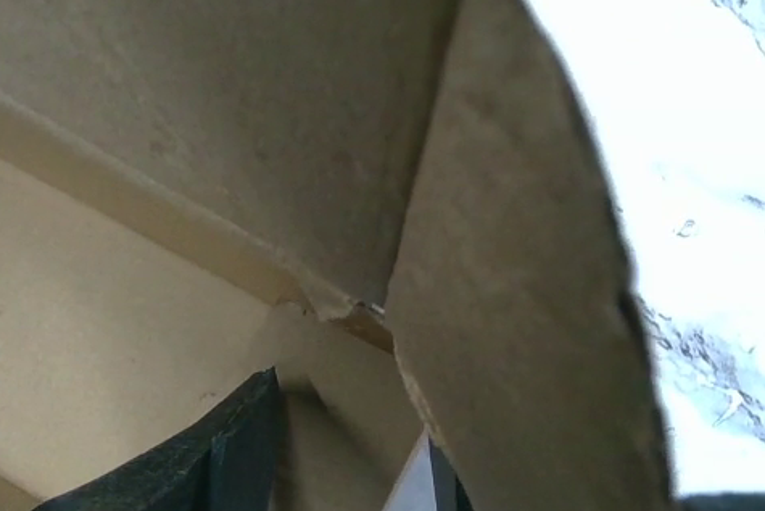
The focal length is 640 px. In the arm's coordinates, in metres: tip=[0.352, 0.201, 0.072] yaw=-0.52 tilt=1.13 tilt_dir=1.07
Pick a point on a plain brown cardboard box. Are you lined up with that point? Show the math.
Plain brown cardboard box: pixel (44, 263)
Where the gripper would land if it went straight down: (364, 404)
Gap right in the picture ≈ -0.107 m
Gap up in the picture ≈ 0.047 m
Picture right, in the arm's axes = (cos(yaw), sin(yaw)) = (cos(-0.52), sin(-0.52)) = (0.868, -0.497)
Picture up, in the arm's axes = (-sin(yaw), cos(yaw)) = (0.497, 0.868)
Move = gap right × picture right + gap up × picture up = -0.107 × (0.868, -0.497) + 0.047 × (0.497, 0.868) = (-0.070, 0.094) m
Goal = tip + move = (0.352, 0.201) + (-0.070, 0.094) = (0.282, 0.295) m
Length of the move = √((-0.070)² + 0.094²) = 0.117 m
Lined up (within 0.02 m)? 0.117 ≥ 0.02, so no
